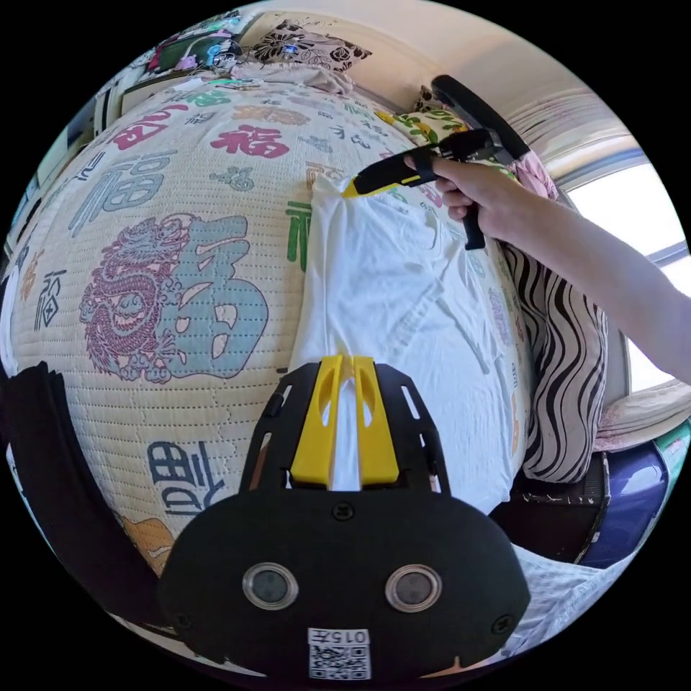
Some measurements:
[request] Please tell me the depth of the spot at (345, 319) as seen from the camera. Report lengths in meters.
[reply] 0.187 m.
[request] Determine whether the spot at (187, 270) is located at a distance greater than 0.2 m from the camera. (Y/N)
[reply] N.
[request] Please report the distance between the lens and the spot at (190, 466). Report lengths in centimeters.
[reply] 10.5 cm.
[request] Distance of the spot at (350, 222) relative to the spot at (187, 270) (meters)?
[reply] 0.187 m.
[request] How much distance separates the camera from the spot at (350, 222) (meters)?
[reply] 0.217 m.
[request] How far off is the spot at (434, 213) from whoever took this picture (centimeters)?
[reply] 34.7 cm.
